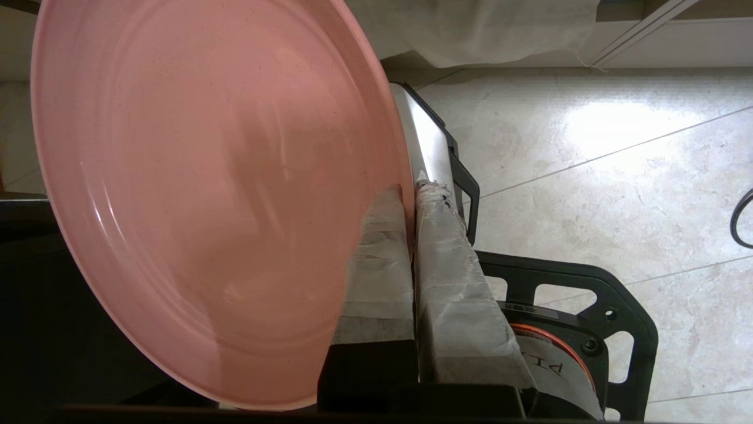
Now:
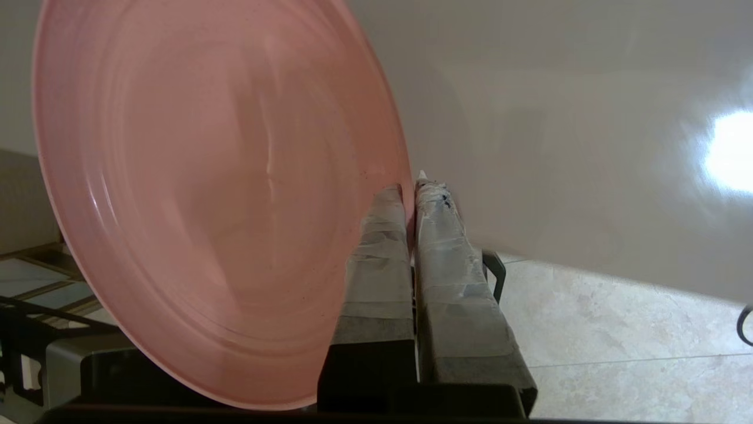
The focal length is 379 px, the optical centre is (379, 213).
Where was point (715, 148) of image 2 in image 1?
out of view
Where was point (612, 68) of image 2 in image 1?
out of view
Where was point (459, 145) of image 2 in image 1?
out of view
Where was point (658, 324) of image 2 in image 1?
[649, 239]
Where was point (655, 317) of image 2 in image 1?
[645, 232]
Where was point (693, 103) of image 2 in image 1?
out of view
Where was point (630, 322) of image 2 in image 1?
[620, 242]
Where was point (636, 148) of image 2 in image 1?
out of view
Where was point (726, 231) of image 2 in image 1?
out of view
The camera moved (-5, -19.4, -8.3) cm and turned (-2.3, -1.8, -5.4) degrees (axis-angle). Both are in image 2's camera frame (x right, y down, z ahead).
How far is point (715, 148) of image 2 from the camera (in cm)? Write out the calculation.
Same point in image 1: out of view, so can't triangulate
Estimated depth ≈ 15.0 cm
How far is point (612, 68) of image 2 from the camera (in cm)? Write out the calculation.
Same point in image 1: out of view, so can't triangulate
Estimated depth ≈ 15.6 cm
